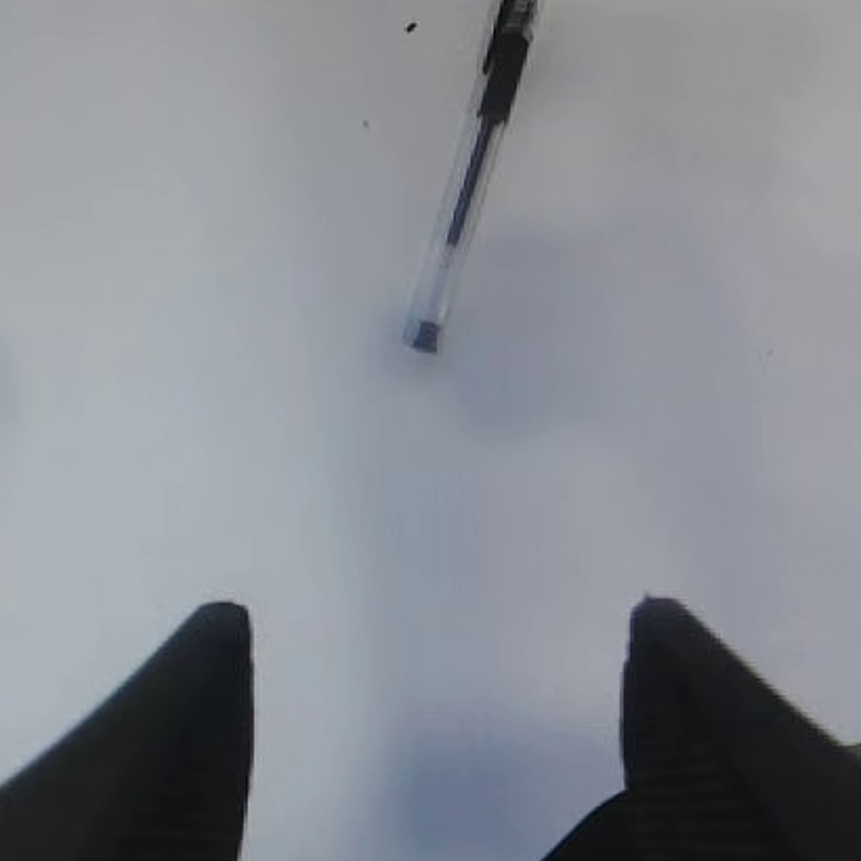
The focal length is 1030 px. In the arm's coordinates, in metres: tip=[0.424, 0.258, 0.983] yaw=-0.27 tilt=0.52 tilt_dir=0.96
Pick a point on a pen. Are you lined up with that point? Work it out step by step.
Pen: pixel (511, 38)
Going straight down, the gripper lands at: (305, 579)
Gap right in the picture ≈ 0.066 m
Gap up in the picture ≈ 0.181 m
Picture right, in the arm's axes = (cos(yaw), sin(yaw)) = (cos(-0.27), sin(-0.27)) = (0.964, -0.267)
Picture up, in the arm's axes = (-sin(yaw), cos(yaw)) = (0.267, 0.964)
Move = gap right · picture right + gap up · picture up = 0.066 · (0.964, -0.267) + 0.181 · (0.267, 0.964) = (0.112, 0.157) m
New position = tip + move = (0.424, 0.258) + (0.112, 0.157) = (0.536, 0.415) m
Distance to move = √(0.112² + 0.157²) = 0.193 m
Lined up (within 0.02 m)? 0.193 ≥ 0.02, so no
